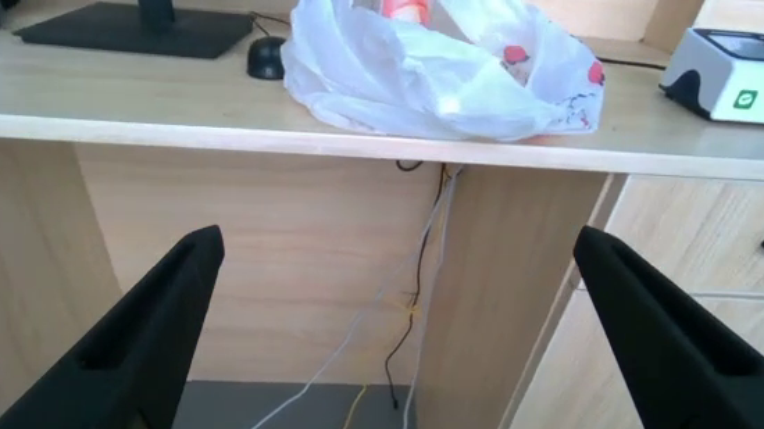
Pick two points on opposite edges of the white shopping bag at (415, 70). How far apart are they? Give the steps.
Physical size ≈ 29.0 cm
Opposite edges: (286, 70), (602, 70)
Size in the image = 602 - 286 = 316 px
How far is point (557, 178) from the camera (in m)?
0.482
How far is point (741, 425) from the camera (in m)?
0.073
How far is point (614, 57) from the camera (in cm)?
61.6
